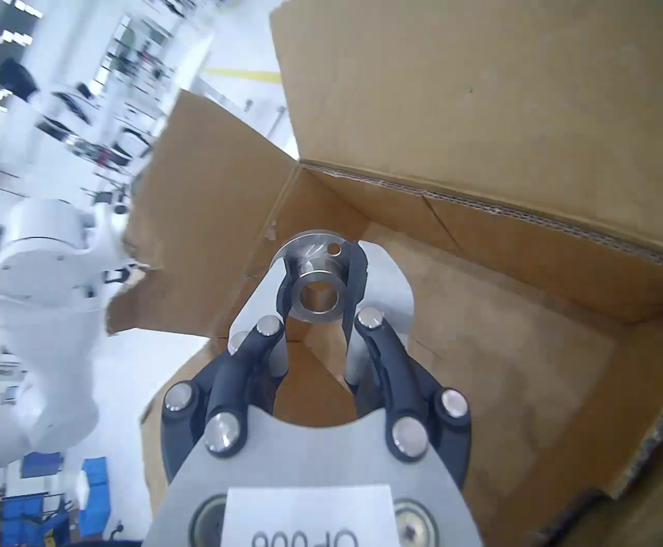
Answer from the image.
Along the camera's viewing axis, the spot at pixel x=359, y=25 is 13 cm out.
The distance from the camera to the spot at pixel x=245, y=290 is 27 cm.
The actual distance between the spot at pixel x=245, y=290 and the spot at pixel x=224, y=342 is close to 7 cm.
